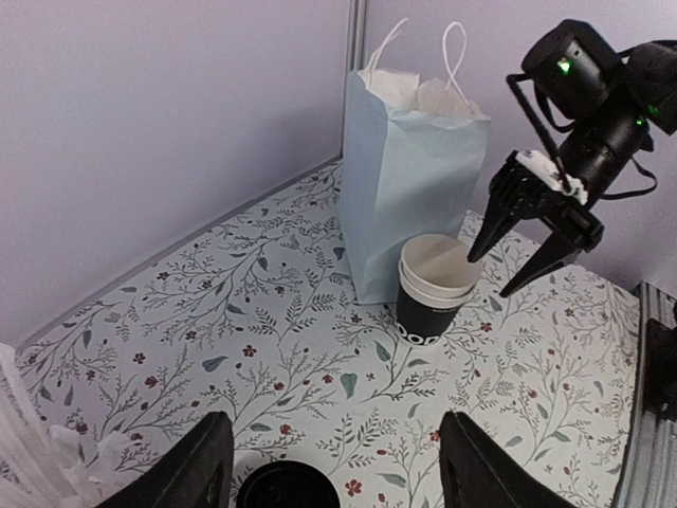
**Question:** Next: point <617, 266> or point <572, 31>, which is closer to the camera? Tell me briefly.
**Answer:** Point <572, 31>, I think.

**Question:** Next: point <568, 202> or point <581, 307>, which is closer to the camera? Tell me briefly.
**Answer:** Point <568, 202>, I think.

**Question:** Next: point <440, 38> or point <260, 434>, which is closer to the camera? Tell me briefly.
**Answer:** Point <260, 434>, I think.

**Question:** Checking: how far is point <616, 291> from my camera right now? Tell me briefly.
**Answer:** I'd estimate 520 mm.

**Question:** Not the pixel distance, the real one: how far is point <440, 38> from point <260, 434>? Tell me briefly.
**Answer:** Approximately 710 mm.

